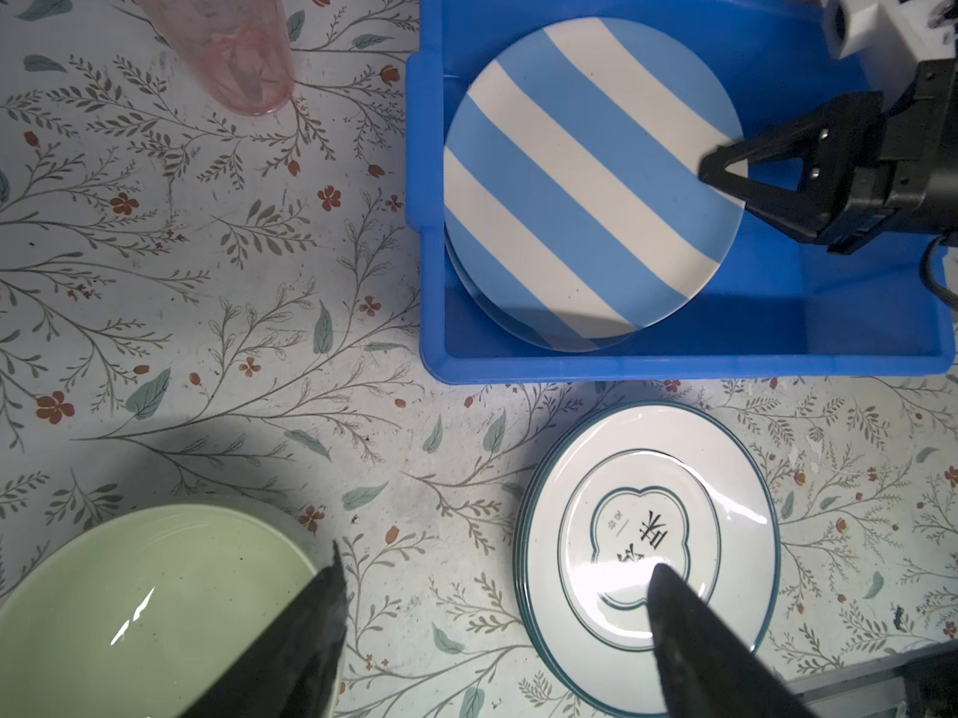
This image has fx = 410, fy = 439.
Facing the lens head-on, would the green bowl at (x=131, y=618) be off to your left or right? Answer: right
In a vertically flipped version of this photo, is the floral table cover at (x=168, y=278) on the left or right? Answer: left
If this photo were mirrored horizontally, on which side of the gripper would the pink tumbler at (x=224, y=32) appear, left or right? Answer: right
